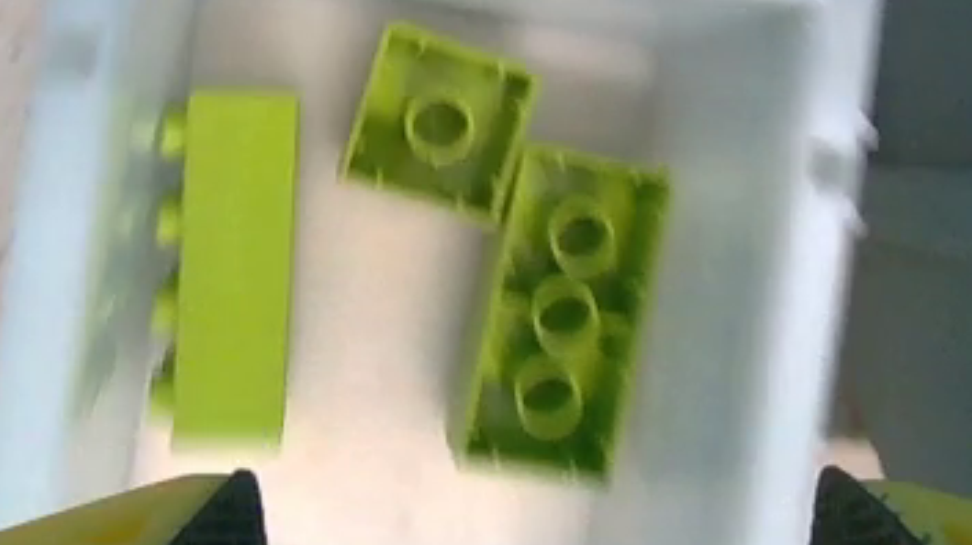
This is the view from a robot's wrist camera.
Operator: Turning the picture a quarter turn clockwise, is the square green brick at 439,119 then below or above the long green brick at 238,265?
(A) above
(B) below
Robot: B
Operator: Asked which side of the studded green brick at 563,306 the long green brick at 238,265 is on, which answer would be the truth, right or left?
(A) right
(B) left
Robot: B
